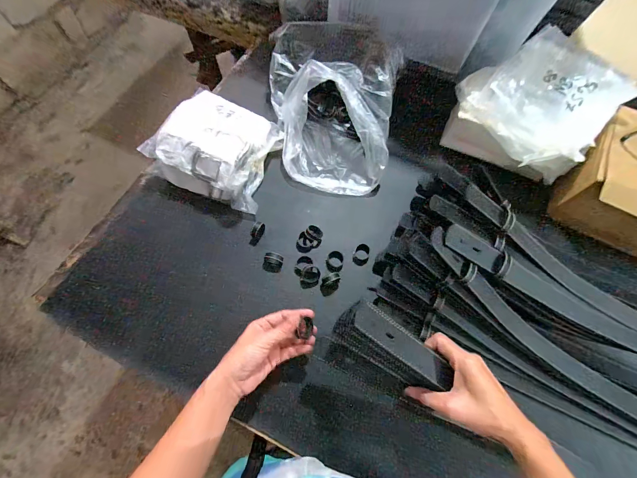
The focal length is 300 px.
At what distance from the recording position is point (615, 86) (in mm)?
477

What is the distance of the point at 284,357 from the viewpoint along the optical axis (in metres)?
0.426

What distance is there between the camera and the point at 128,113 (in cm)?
189.0

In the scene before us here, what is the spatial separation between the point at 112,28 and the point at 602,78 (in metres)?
2.174

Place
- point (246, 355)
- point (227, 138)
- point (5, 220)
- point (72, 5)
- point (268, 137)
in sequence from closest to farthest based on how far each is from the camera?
point (246, 355), point (227, 138), point (268, 137), point (5, 220), point (72, 5)

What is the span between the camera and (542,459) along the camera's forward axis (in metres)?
0.291

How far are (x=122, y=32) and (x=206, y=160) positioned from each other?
1.790m

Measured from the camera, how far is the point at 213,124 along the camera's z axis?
53.1 centimetres

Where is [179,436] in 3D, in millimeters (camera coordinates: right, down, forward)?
(-148, 212, 316)

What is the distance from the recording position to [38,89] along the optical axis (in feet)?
5.220

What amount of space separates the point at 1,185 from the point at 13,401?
164.0cm

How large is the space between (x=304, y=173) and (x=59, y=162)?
1.789 metres

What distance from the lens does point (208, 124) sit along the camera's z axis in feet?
1.735

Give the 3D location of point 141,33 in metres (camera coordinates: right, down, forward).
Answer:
(-1.014, -1.176, 1.691)

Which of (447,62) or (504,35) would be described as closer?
(504,35)

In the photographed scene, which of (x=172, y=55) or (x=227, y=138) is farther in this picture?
(x=172, y=55)

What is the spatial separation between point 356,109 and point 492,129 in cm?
25.2

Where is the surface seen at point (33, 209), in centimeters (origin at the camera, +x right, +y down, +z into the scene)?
(-134.2, -13.8, 139.0)

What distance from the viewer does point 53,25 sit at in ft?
5.047

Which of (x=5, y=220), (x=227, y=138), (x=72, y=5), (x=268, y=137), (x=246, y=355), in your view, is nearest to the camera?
(x=246, y=355)

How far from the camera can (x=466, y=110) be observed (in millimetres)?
564

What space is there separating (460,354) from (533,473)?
0.390 ft
